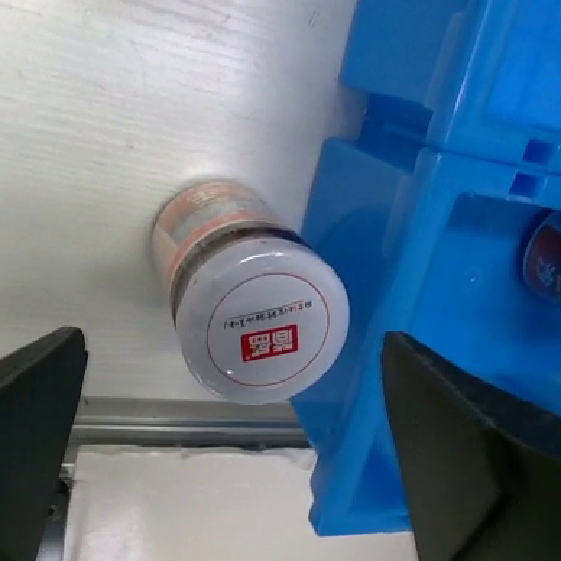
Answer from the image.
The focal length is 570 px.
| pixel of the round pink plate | not in this picture |
| distance from camera to the red-marked jar at <250, 318> | 19.2 cm |
